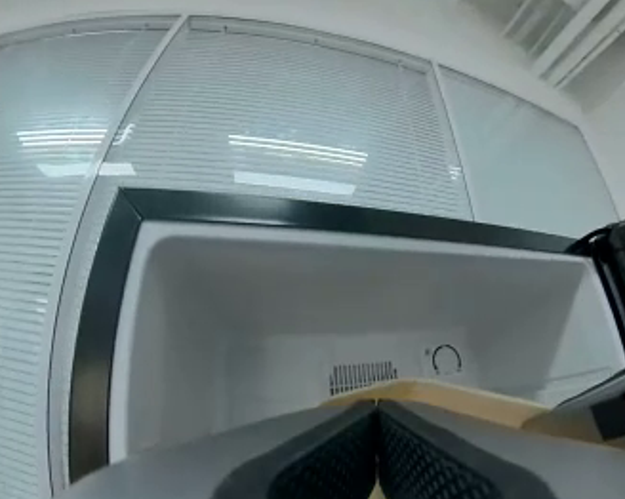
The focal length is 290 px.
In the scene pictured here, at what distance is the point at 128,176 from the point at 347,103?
0.718 meters

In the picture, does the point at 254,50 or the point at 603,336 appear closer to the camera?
the point at 603,336

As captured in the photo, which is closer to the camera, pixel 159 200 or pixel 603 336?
pixel 159 200

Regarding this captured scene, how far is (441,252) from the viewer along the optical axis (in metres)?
0.171

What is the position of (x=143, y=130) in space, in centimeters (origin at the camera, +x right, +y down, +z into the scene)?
(-50.6, -34.6, 79.1)

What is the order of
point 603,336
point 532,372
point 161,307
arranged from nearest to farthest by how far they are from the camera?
point 161,307, point 603,336, point 532,372

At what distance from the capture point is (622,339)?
16.8 cm

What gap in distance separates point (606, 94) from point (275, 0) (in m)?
2.103

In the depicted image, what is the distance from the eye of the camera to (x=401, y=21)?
1253mm

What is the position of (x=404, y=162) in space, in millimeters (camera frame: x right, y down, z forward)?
(290, -283, 873)

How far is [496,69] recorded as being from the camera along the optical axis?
1.257 meters

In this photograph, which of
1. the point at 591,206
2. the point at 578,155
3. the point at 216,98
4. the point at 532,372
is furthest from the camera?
the point at 578,155

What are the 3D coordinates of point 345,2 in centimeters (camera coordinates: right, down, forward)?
(11.7, -129.1, 124.2)

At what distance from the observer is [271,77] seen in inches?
37.19

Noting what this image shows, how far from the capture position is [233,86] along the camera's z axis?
0.902 metres

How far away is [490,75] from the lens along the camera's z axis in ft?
3.975

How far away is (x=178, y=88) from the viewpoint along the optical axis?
87.0 cm

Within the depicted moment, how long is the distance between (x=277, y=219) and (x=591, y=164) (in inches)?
74.80

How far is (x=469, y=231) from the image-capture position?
0.184m

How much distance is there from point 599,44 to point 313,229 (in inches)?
88.30

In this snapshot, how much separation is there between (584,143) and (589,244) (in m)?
1.757

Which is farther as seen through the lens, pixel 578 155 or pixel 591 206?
pixel 578 155

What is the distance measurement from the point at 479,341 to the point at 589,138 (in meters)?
1.895
